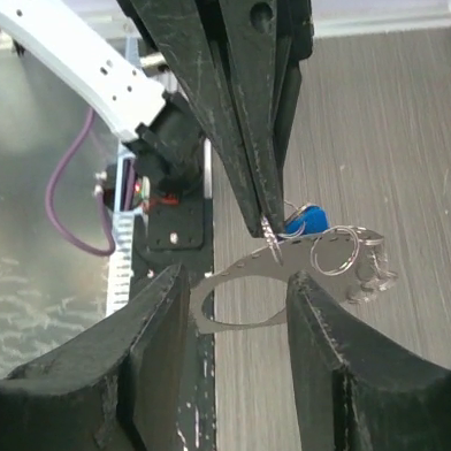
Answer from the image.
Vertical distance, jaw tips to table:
42.6 centimeters
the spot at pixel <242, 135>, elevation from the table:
41.7 centimeters
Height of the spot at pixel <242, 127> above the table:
42.0 centimeters
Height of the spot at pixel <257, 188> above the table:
40.3 centimeters
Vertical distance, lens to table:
56.9 centimeters
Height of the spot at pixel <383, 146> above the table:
0.0 centimeters
